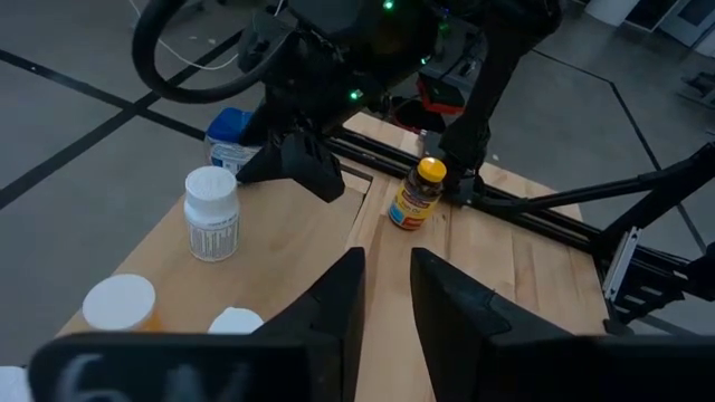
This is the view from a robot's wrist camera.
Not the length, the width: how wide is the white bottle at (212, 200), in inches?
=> 1.8 inches
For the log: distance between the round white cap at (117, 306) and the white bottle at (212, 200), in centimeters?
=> 10.6 centimeters
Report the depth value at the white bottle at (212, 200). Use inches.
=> 12.4 inches
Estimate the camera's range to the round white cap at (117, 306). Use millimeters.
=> 256 millimeters
